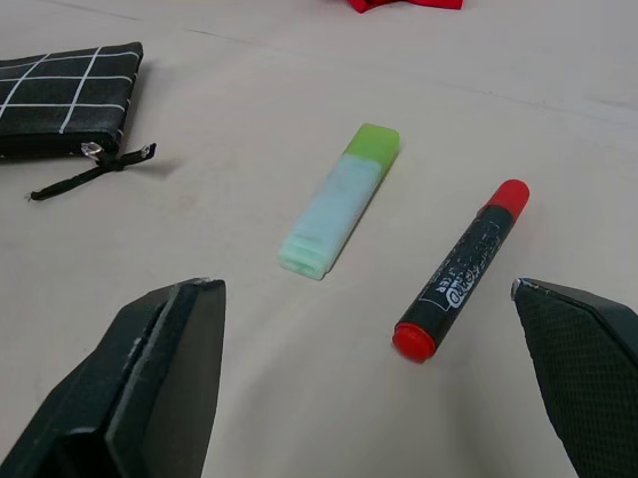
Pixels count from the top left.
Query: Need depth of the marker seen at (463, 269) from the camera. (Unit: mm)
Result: about 189 mm
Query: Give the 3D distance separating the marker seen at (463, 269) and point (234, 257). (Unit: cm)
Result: about 10.4 cm
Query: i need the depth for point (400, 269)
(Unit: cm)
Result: about 21.2 cm
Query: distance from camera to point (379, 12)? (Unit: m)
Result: about 0.468 m
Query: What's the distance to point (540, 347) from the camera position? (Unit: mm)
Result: about 91 mm
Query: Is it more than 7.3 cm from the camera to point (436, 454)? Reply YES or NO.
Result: YES
